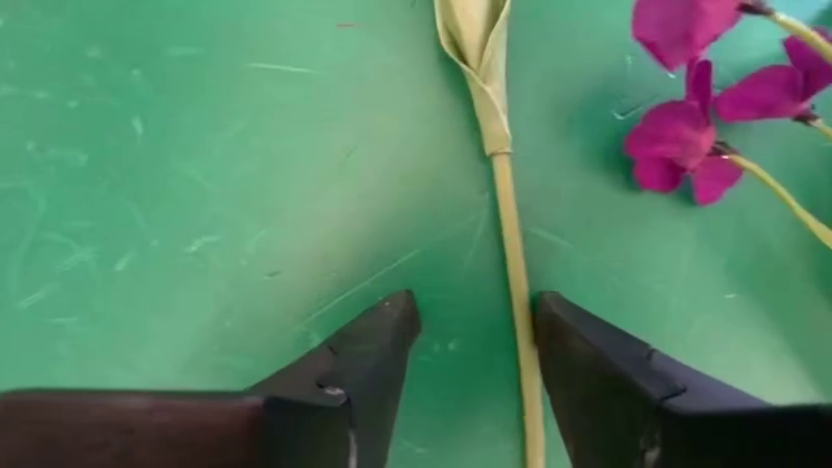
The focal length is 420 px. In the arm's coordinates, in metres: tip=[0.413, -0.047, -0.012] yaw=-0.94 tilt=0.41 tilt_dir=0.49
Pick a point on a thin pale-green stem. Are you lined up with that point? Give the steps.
Thin pale-green stem: pixel (511, 247)
Where the gripper would land: (459, 311)
Error right in the image ≈ 0.012 m
Error up in the image ≈ 0.017 m
Image right, in the arm's axes = (cos(yaw), sin(yaw)) = (cos(-0.94), sin(-0.94)) = (0.590, -0.808)
Image up, in the arm's axes = (-sin(yaw), cos(yaw)) = (0.808, 0.590)
Move = error right × image right + error up × image up = 0.012 × (0.590, -0.808) + 0.017 × (0.808, 0.590) = (0.021, 0.000) m
Target = tip + move = (0.413, -0.047) + (0.021, 0.000) = (0.434, -0.047) m
Distance to move = √(0.021² + 0.000²) = 0.021 m
Lined up (within 0.02 m)? 0.021 ≥ 0.02, so no
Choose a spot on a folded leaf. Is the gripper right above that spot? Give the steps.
Folded leaf: pixel (477, 47)
Where the gripper would land: (459, 311)
Error right in the image ≈ 0.004 m
Error up in the image ≈ 0.064 m
Image right, in the arm's axes = (cos(yaw), sin(yaw)) = (cos(-0.94), sin(-0.94)) = (0.590, -0.808)
Image up, in the arm's axes = (-sin(yaw), cos(yaw)) = (0.808, 0.590)
Move = error right × image right + error up × image up = 0.004 × (0.590, -0.808) + 0.064 × (0.808, 0.590) = (0.054, 0.035) m
Target = tip + move = (0.413, -0.047) + (0.054, 0.035) = (0.467, -0.012) m
Distance to move = √(0.054² + 0.035²) = 0.064 m
Lined up (within 0.02 m)? 0.064 ≥ 0.02, so no
